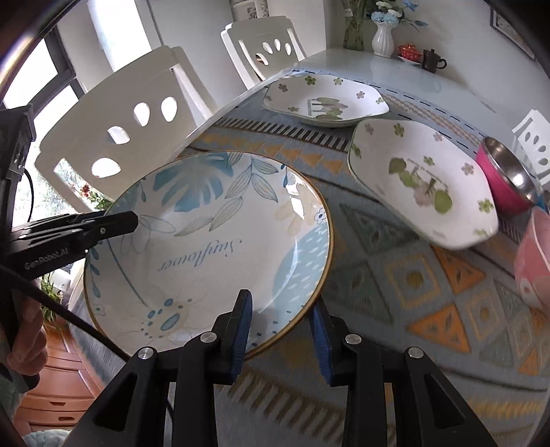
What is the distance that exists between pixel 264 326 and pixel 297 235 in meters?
0.066

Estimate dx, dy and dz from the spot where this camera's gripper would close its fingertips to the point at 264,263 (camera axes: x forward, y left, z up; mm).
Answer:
(23, 10, 22)

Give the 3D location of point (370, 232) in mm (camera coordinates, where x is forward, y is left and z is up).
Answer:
(179, -84, 10)

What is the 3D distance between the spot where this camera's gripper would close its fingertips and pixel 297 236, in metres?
0.048

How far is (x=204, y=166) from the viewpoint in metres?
0.186

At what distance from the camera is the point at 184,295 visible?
149mm

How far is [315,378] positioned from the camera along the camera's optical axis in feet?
0.429

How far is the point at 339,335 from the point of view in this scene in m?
0.078

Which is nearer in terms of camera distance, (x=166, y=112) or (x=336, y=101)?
(x=336, y=101)

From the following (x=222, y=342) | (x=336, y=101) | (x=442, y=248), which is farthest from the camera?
(x=336, y=101)

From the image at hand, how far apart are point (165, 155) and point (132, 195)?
239 mm

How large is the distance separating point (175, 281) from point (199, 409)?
0.426ft

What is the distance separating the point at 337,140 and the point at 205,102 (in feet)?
1.039

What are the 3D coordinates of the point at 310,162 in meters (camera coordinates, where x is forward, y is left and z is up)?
(0.226, -0.038, 0.092)

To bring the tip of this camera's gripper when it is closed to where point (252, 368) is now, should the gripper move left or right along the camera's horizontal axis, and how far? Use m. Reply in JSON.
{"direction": "left", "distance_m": 0.020}

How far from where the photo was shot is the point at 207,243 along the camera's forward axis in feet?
0.555

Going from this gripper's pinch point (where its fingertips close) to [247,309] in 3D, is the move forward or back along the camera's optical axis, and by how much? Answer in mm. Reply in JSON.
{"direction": "back", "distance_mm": 21}

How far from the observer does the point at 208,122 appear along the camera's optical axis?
11.92 inches

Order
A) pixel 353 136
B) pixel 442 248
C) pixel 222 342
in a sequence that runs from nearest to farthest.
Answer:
pixel 222 342
pixel 442 248
pixel 353 136

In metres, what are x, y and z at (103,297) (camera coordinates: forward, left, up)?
(0.126, 0.143, -0.044)

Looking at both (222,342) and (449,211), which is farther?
(449,211)

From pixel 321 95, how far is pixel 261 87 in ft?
0.467

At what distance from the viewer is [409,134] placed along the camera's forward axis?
0.211 metres

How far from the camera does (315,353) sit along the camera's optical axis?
14.0 centimetres

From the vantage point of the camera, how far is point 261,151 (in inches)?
9.62

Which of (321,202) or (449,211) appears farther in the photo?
(449,211)

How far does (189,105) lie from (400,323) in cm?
49.9
